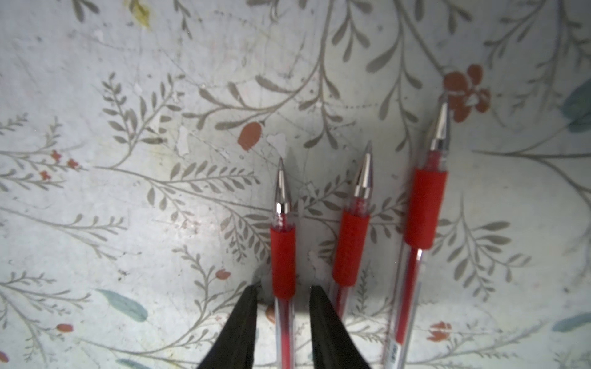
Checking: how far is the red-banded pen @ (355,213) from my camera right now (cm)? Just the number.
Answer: 8.1
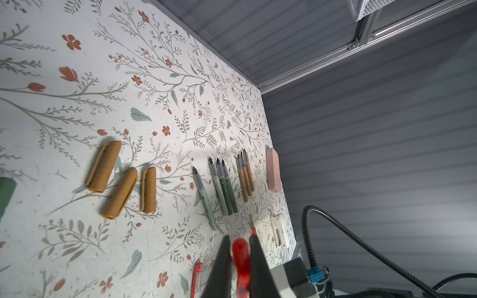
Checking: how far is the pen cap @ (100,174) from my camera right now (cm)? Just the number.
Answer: 17.8
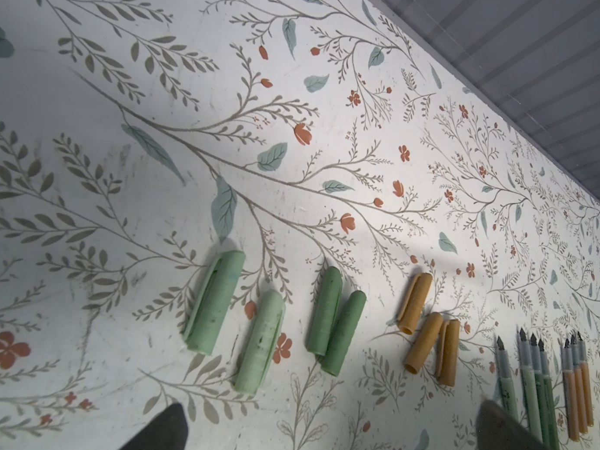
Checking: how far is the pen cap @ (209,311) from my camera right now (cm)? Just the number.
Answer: 16.1
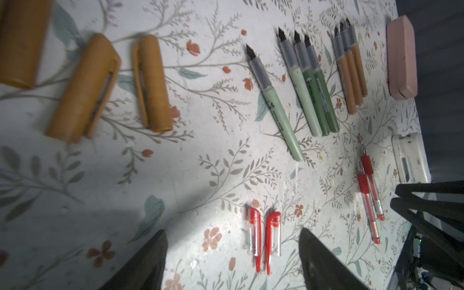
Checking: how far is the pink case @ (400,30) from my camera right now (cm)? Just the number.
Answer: 34.8
